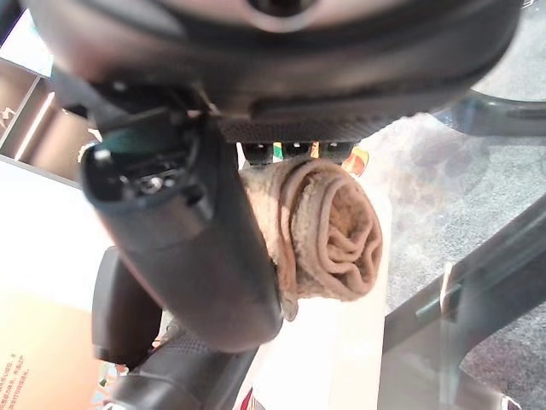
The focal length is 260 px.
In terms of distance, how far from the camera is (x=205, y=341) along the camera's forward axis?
98 mm

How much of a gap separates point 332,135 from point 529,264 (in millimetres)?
237

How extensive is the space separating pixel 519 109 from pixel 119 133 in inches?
29.02

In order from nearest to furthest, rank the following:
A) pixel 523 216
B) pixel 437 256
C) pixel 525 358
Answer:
pixel 523 216 < pixel 525 358 < pixel 437 256

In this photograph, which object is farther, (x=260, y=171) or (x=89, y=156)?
(x=260, y=171)

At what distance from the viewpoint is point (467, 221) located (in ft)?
2.16

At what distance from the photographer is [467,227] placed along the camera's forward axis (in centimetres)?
65.4

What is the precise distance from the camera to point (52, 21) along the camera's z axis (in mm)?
43

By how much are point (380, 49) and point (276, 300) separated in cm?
8.2

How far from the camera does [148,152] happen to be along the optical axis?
63mm

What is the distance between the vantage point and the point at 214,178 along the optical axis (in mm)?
67

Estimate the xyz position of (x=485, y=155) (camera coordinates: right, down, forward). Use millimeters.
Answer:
(550, -150, 682)

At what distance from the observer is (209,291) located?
0.08m

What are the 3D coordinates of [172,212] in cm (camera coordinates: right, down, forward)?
(-2.4, 0.0, 6.2)

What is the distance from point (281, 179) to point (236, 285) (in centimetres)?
3.9

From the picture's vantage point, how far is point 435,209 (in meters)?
0.76

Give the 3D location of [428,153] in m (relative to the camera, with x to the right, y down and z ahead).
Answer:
(0.510, -0.199, 0.864)

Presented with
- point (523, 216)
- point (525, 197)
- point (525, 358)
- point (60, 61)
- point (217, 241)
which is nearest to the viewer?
point (60, 61)

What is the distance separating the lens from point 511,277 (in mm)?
217

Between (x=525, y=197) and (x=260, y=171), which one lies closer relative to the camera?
(x=260, y=171)

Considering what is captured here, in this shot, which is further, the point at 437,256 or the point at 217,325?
the point at 437,256

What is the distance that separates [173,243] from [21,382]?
4.797ft
